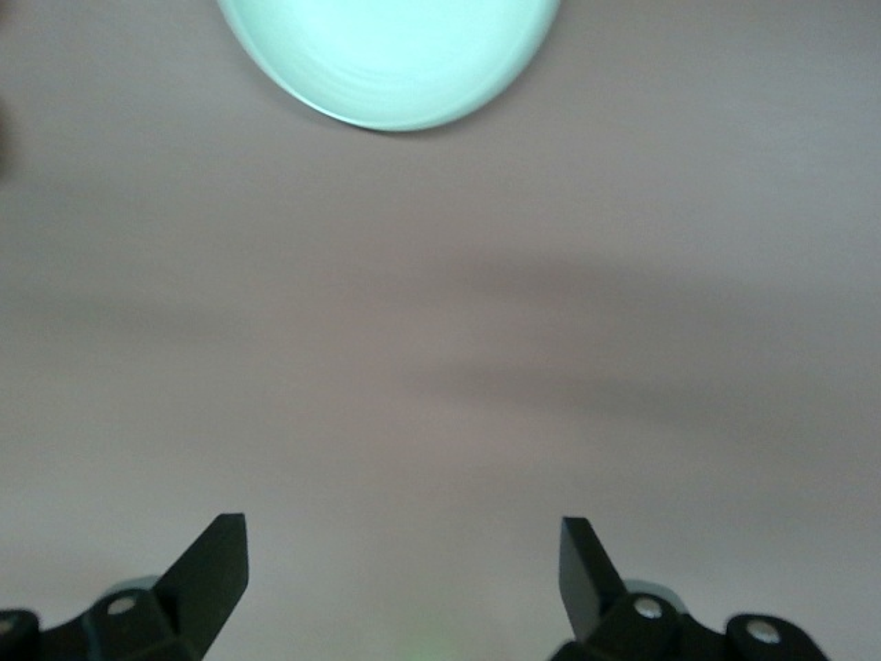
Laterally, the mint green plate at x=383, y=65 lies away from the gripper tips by 0.030 meters to the left.
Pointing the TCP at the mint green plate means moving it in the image up.
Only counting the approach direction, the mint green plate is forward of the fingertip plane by 0.241 meters.
